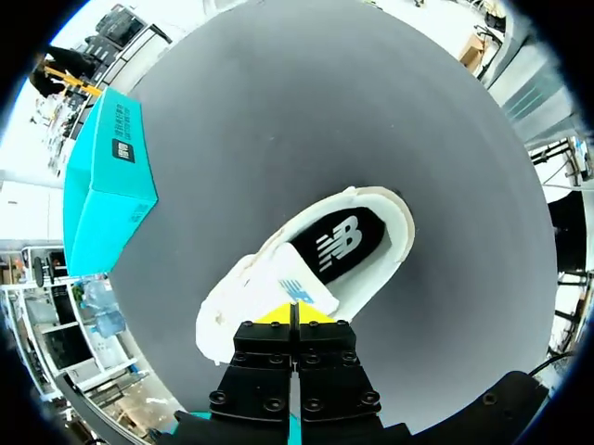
Q: Which has the lower depth value, the dark insole located at (x=356, y=227) or pixel (x=405, y=171)? Return JSON.
A: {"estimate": "dark insole located at (x=356, y=227)"}
Q: Which one is closer up, pixel (x=160, y=178) or pixel (x=321, y=318)? Return JSON.
A: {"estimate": "pixel (x=321, y=318)"}
Q: How far is pixel (x=432, y=240) from me, looking through this camera? I need it in centimetres. Return JSON.
A: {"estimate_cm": 19.9}
Q: What's the depth of pixel (x=284, y=171) in this frame? I need it in centimetres. Return JSON.
A: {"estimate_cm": 24.0}
Q: how far past pixel (x=438, y=177) is pixel (x=166, y=116), depth-wise
I need it in centimetres. Return JSON.
A: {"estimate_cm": 10.0}
Q: How distant is pixel (x=438, y=177) from the dark insole located at (x=356, y=227)? I need it in centimetres. Return JSON.
A: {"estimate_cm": 14.5}
